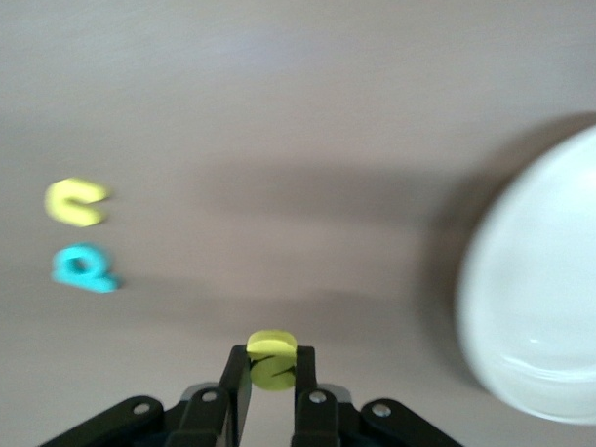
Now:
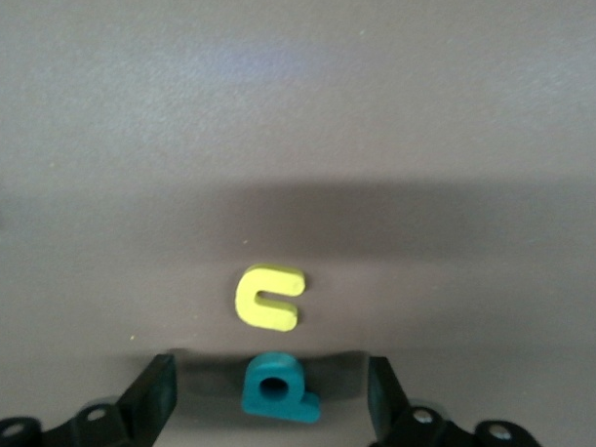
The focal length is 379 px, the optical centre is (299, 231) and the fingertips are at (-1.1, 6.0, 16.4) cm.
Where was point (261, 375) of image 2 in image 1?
[66, 255]
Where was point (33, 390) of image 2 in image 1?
out of view
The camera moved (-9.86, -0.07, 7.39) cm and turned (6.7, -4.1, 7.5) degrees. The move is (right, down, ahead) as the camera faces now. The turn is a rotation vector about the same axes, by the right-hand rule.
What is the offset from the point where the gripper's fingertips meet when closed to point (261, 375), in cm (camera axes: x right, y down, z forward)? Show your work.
In image 1: (66, 255)
Lens distortion: small
Without the rotation = (66, 255) rotated by (-6.7, 4.1, -7.5) degrees = (106, 326)
Disparity in x = 106 - 261 = -155 px
Pixels from centre = 106 - 299 = -193 px
Depth = (focal length × move right - pixels from centre × move ahead) / disparity = (379 × (-9.86) - (-193) × 7.39) / (-155) = (-3736.94 - (-1426.27)) / (-155) = -2310.67 / (-155) = 14.9 cm
Right of the camera = (x - centre x) × depth / focal length = (261 - 299) × 14.9 / 379 = -1.5 cm
Down from the camera = (y - centre y) × depth / focal length = (375 - 231) × 14.9 / 379 = 5.7 cm
Offset = (right, down, depth) - fingertips = (-1.5, 5.7, 14.9) - (-1.1, 6.0, 16.4) = (-0.4, -0.3, -1.5) cm
Between the fingers? yes
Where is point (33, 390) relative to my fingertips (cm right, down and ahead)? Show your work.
In image 1: out of view, so can't triangulate
Depth ≈ 15.6 cm
Right of the camera ≈ -11.1 cm
Down from the camera ≈ 6.6 cm
Offset = (right, down, depth) - fingertips = (-11.1, 6.6, 15.6) - (-1.1, 6.0, 16.4) = (-10.0, 0.6, -0.8) cm
Between the fingers? no
